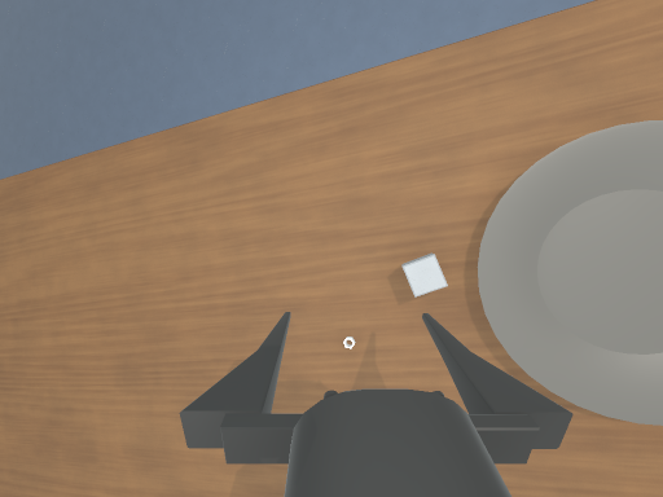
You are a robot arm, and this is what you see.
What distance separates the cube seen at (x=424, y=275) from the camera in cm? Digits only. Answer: 21.8
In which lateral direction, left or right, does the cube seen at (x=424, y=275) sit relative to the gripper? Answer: right
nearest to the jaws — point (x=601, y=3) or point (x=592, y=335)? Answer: point (x=592, y=335)
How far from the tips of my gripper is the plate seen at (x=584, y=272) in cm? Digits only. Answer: 18.6
